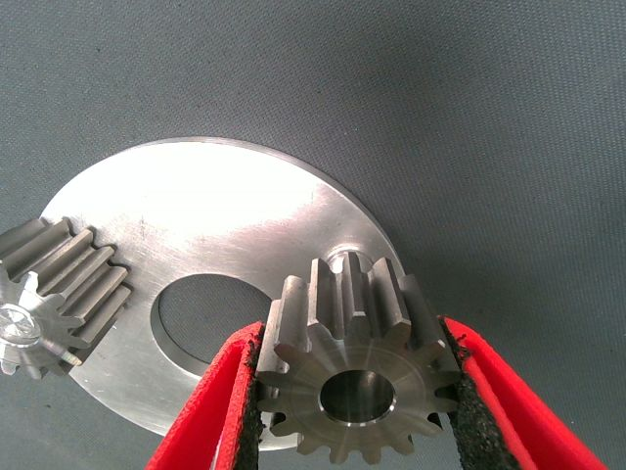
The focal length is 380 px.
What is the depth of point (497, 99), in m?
0.102
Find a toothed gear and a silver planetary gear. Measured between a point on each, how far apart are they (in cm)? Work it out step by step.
Toothed gear: pixel (357, 359), depth ≈ 7.3 cm
Silver planetary gear: pixel (64, 294), depth ≈ 9.8 cm
Gap in the image plane ≈ 7.5 cm
Depth gap = 9.8 - 7.3 = 2.5 cm
Straight-line distance = √(gap in the image plane² + depth gap²) = √(7.5² + 2.5²) = 7.9 cm
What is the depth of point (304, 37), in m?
0.097
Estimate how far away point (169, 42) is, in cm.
10.0
